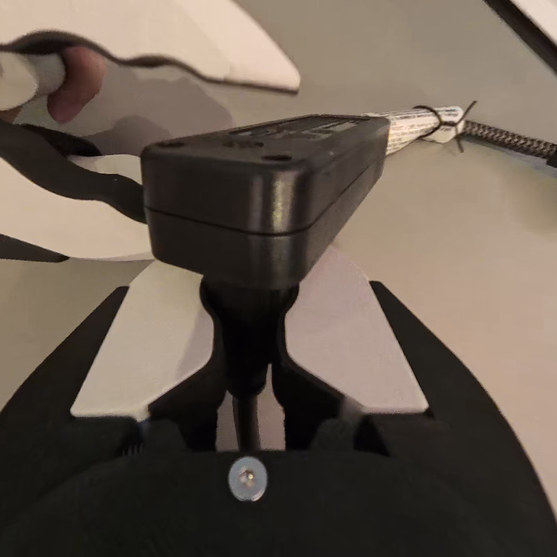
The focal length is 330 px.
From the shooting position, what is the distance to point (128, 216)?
8.9 cm

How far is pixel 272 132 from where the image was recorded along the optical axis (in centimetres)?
8.1

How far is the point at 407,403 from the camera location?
0.07 metres

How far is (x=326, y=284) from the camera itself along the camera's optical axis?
9.7 cm

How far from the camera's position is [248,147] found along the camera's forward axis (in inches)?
2.58

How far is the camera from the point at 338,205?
0.252 ft

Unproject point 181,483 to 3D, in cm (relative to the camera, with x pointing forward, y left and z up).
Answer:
(5.2, 1.5, -3.0)

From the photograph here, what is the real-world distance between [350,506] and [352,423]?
0.055 ft

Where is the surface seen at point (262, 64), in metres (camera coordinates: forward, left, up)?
(0.076, 0.004, 0.052)

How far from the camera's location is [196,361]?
0.07 m

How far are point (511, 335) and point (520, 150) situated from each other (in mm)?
101

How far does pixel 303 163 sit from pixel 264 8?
22.1 centimetres

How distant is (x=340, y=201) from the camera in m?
0.08

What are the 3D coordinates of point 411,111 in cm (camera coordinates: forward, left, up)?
(18.5, -7.4, 9.4)

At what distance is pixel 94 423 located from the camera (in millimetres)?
62

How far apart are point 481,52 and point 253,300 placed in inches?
9.24
